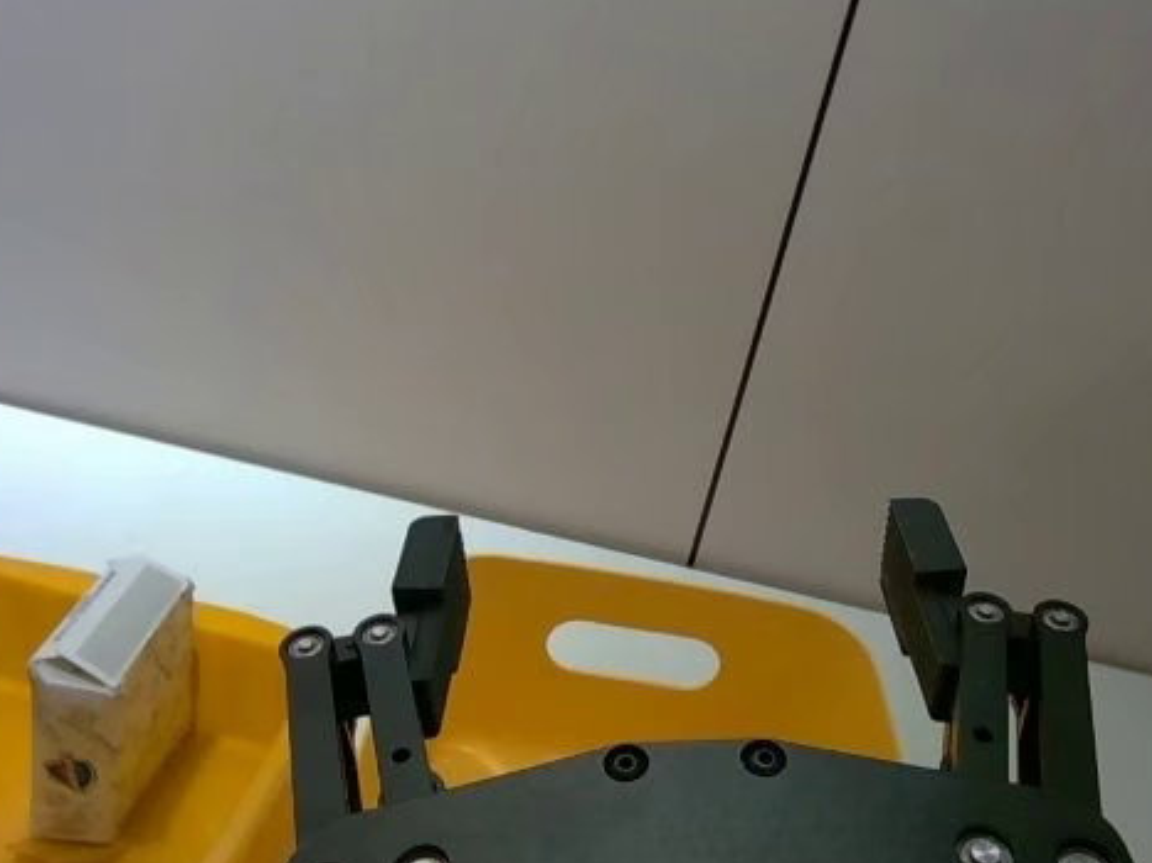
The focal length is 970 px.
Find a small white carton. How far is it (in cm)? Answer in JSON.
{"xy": [117, 666], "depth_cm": 34.8}
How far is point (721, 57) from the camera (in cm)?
44.5
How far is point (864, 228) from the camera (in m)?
0.48
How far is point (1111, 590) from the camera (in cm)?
58.3
